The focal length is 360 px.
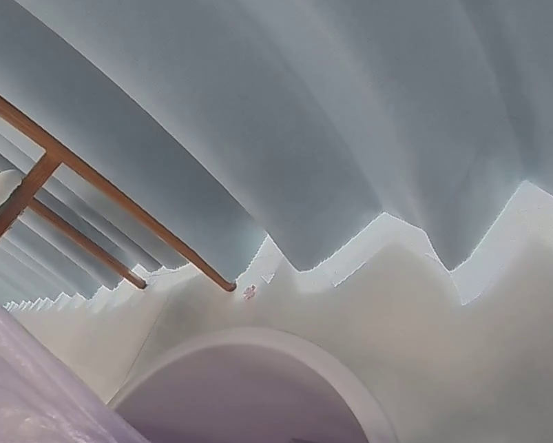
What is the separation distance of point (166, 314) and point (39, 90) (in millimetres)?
510

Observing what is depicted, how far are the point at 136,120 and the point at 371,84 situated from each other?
1.089ft

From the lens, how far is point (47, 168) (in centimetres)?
45.6

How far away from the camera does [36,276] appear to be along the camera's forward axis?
1062 mm

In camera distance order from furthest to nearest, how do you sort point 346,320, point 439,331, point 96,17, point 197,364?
point 346,320
point 439,331
point 96,17
point 197,364

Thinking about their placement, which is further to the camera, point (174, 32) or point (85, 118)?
point (85, 118)

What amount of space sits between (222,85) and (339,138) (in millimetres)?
143

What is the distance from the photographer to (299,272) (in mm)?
584

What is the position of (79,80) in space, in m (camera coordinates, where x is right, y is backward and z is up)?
(-0.249, -0.427, 0.204)

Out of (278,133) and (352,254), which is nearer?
(278,133)

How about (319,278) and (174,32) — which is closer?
(174,32)

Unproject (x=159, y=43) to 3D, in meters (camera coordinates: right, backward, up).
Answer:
(-0.107, -0.345, 0.187)

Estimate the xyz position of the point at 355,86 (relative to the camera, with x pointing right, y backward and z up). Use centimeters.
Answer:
(6.4, -28.4, 10.2)

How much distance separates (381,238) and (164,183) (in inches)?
12.57

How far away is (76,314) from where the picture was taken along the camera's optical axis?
1.041 m

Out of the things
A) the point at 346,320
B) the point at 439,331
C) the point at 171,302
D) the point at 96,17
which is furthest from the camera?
the point at 171,302

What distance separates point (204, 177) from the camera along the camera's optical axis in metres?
0.549

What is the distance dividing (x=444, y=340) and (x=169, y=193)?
16.00 inches

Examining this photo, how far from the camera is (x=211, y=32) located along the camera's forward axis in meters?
0.358

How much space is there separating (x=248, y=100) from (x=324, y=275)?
0.892ft

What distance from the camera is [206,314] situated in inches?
25.33

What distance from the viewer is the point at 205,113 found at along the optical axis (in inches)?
15.46

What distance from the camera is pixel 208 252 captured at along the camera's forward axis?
0.583 m
